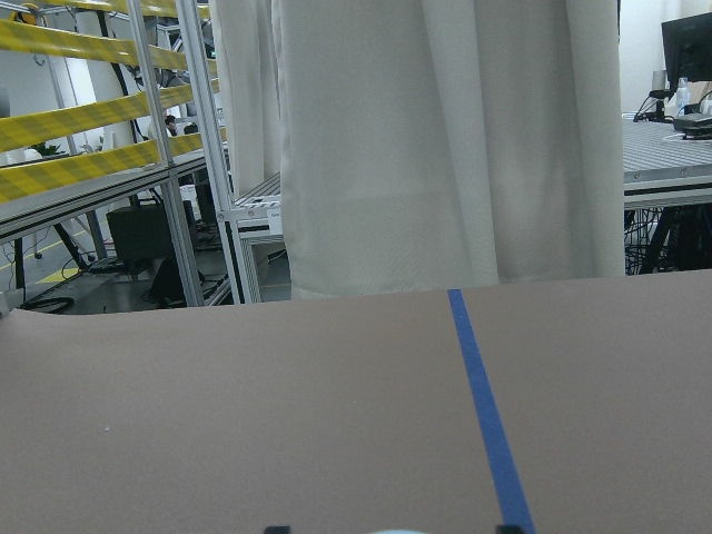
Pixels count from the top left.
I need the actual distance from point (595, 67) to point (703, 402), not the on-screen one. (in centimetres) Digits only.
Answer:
67.3
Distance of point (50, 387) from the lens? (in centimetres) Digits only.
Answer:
33.1
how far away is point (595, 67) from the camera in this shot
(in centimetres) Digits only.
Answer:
77.2
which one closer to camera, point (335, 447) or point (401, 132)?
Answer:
point (335, 447)
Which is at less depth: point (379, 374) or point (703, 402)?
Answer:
point (703, 402)
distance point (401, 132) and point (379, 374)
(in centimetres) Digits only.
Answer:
69.8
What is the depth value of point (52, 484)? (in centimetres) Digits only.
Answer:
24.0
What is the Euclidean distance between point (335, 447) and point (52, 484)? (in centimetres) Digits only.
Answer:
13.3
